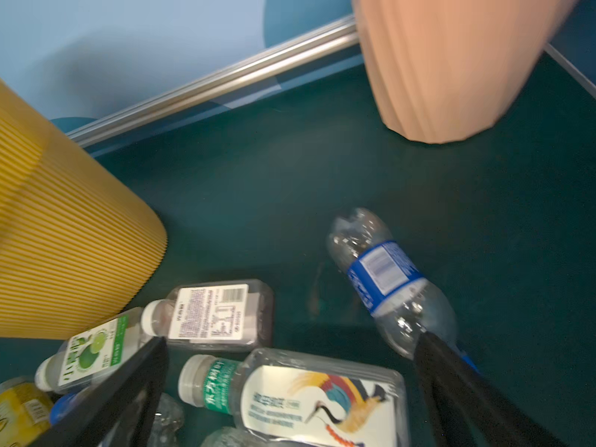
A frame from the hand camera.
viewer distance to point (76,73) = 0.445 metres
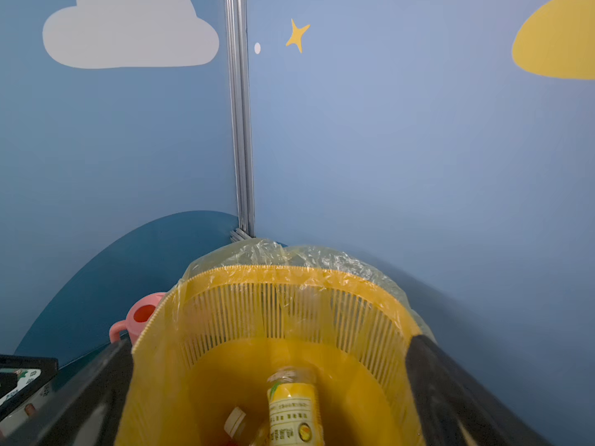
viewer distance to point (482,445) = 0.075 metres
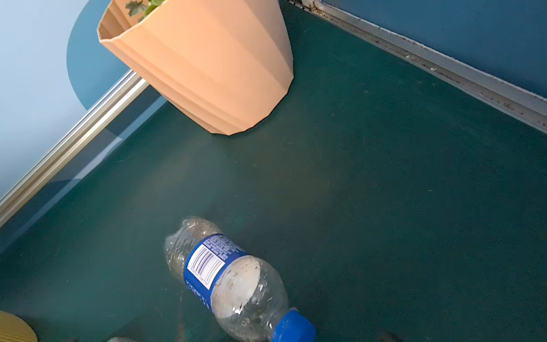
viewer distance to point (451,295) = 0.222 metres
